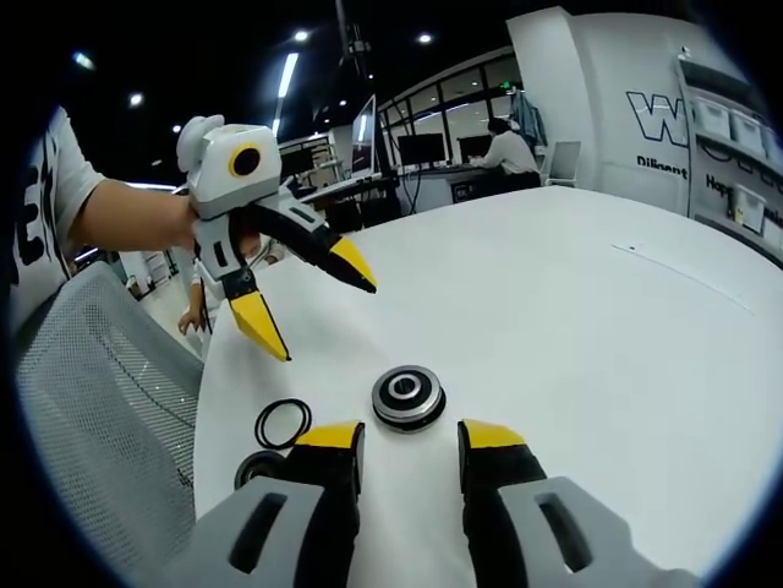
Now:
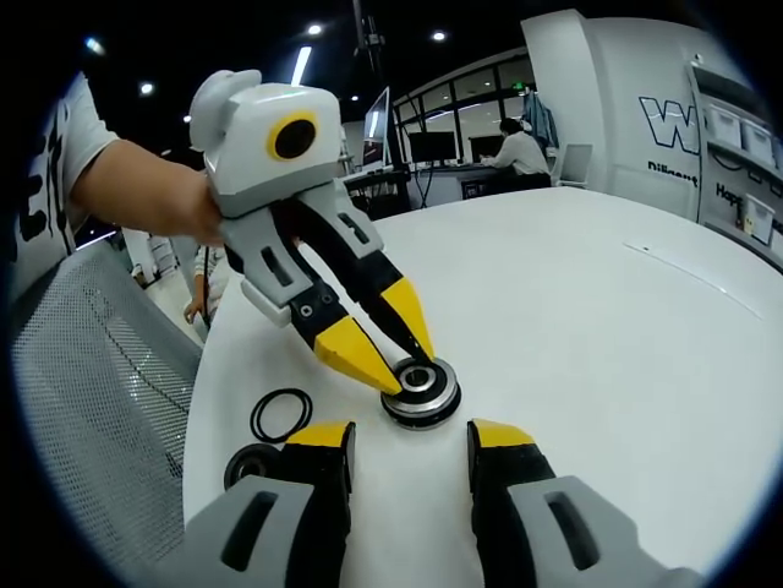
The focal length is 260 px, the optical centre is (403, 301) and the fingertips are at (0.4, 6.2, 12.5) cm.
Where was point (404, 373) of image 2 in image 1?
[392, 381]
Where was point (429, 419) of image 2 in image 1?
[417, 424]
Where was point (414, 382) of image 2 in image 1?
[401, 390]
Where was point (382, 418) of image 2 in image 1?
[374, 423]
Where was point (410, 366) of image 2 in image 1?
[398, 375]
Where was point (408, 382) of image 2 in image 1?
[396, 391]
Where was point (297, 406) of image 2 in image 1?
[297, 415]
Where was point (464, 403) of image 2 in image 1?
[450, 408]
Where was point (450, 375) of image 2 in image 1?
[434, 382]
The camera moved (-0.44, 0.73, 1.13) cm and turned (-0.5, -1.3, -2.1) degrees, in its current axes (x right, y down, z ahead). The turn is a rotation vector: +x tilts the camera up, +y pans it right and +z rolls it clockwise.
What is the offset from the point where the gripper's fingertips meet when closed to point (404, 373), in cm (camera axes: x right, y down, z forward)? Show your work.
Match in image 1: (392, 381)
Lens distortion: small
Corrected for the turn = (392, 381) rotated by (0.5, 1.3, 2.1) degrees = (395, 378)
Parallax in x = 395 − 404 = -9 px, too small to triangulate
Depth ≈ 13.7 cm
Right of the camera = (x − centre x) × depth ÷ focal length = (404 − 403) × 13.7 ÷ 260 = 0.1 cm
Down from the camera = (y − centre y) × depth ÷ focal length = (373 − 301) × 13.7 ÷ 260 = 3.8 cm
From the fingertips = (right, down, depth) − fingertips = (0.1, 3.8, 13.7) − (0.4, 6.2, 12.5) = (-0.3, -2.4, 1.2) cm
Between the fingers? no
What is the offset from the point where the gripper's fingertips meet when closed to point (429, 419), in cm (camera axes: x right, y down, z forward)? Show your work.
Match in image 1: (417, 424)
Lens distortion: too large to triangulate
Depth ≈ 12.1 cm
Right of the camera ≈ 1.3 cm
Down from the camera ≈ 6.0 cm
From the fingertips = (right, down, depth) − fingertips = (1.3, 6.0, 12.1) − (0.4, 6.2, 12.5) = (0.9, -0.2, -0.4) cm
Between the fingers? yes
